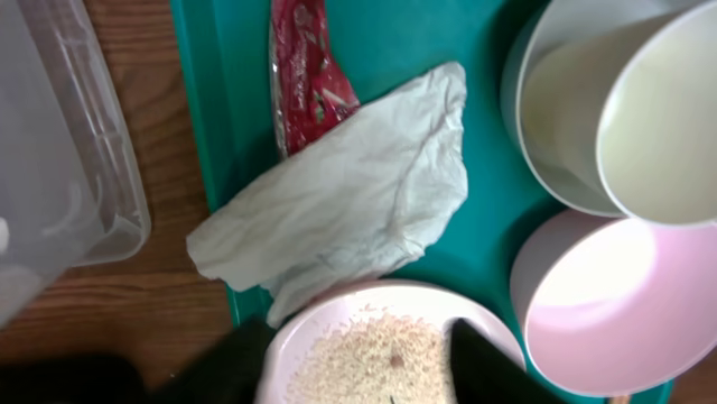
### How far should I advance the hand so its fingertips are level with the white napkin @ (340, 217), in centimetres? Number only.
10.5

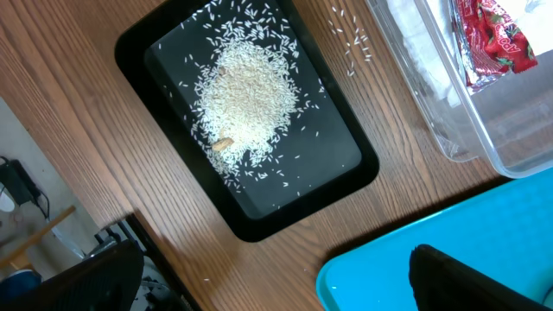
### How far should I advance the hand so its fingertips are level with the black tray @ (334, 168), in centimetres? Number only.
23.5

